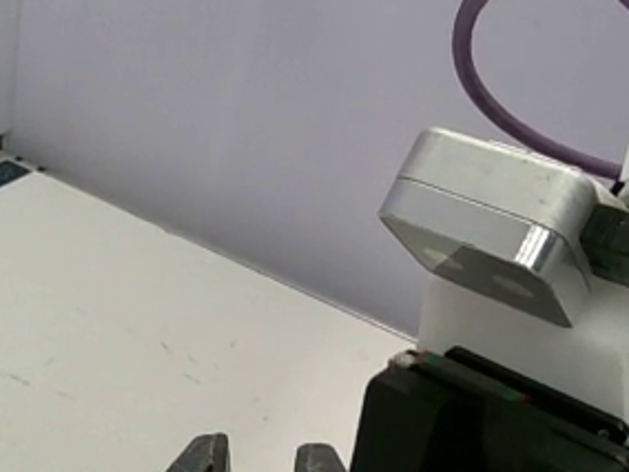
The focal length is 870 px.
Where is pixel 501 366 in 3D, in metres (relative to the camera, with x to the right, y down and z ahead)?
(0.047, 0.033, 0.215)

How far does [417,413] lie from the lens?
0.205 metres

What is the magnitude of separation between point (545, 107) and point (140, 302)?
1.275ft

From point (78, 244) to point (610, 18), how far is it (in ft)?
1.636

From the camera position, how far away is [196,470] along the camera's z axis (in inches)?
4.77

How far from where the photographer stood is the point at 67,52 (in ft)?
3.008

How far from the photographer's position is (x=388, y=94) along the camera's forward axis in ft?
2.673

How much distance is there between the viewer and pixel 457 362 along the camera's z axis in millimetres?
220

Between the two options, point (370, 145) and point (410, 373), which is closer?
point (410, 373)

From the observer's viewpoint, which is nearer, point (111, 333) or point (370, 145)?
point (111, 333)

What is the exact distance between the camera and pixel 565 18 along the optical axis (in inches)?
29.23

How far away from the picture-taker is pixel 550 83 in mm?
764

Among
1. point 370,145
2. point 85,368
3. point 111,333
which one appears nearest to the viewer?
point 85,368

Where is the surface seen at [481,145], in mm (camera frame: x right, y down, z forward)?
(35, -19, 190)

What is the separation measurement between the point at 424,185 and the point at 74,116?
809mm

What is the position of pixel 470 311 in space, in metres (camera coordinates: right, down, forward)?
(0.039, 0.019, 0.217)

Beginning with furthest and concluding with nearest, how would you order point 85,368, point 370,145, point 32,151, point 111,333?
1. point 32,151
2. point 370,145
3. point 111,333
4. point 85,368

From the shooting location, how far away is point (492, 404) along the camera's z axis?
20.5 centimetres

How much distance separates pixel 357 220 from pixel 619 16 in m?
0.291

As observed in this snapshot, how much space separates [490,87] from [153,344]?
1.195ft

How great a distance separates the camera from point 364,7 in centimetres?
79.6

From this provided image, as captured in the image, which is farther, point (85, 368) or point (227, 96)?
point (227, 96)

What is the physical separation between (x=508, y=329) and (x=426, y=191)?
1.77 inches
